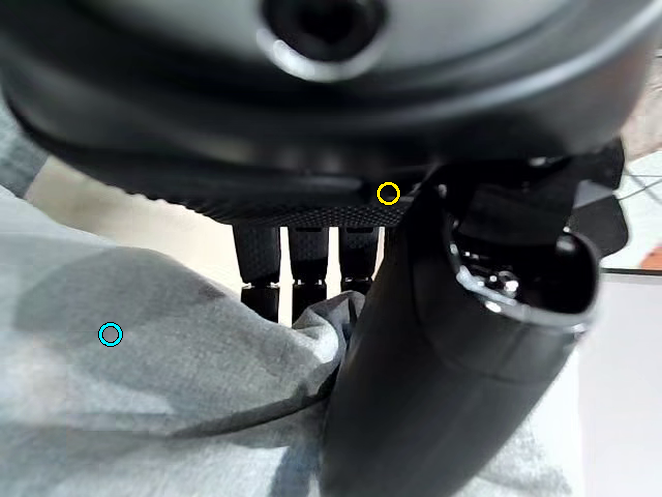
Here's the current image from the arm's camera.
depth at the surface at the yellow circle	72 millimetres
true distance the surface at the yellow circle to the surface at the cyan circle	90 millimetres
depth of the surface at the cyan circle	92 millimetres
